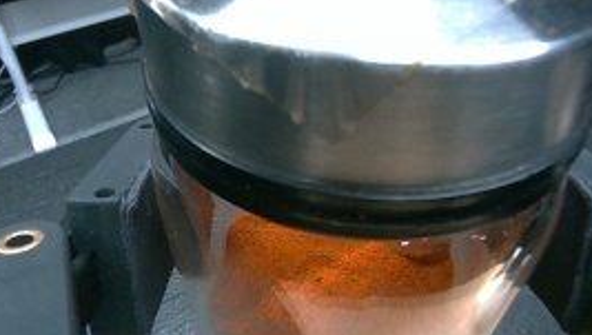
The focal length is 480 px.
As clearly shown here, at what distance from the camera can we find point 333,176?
6.1 centimetres

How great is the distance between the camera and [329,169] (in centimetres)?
6.0

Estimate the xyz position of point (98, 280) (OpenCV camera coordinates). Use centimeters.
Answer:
(-3.2, 1.8, 7.8)

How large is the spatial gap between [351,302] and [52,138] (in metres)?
1.68

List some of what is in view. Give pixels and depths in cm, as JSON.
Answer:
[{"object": "jar", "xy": [360, 242], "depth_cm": 6.5}]

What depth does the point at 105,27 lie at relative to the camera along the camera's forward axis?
1.97 meters

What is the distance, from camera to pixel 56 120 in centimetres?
163.2

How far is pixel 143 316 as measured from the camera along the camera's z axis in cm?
8.3

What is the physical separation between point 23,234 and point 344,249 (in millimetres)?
48

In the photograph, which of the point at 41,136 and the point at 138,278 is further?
the point at 41,136

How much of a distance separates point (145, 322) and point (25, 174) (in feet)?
1.52

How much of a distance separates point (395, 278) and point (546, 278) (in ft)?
0.12

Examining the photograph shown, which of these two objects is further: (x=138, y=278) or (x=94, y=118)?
(x=94, y=118)

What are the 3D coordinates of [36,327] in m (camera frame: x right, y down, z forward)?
(-0.031, 0.019, 0.058)

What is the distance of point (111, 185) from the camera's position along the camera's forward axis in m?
0.08

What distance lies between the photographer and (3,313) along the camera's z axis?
5.9 centimetres

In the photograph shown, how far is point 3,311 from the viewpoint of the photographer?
6.0 cm
